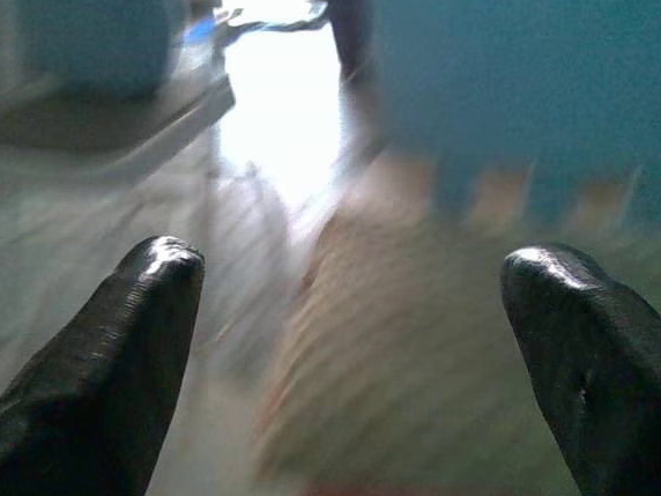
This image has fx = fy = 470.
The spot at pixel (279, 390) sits 33 cm from the camera.
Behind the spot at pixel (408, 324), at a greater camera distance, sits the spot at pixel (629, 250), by 6 cm.
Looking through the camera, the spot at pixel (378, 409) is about 29 cm away.
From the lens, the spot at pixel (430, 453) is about 28 cm away.
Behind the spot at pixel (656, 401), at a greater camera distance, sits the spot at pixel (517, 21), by 30 cm.
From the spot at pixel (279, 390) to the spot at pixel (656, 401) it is 29 cm.
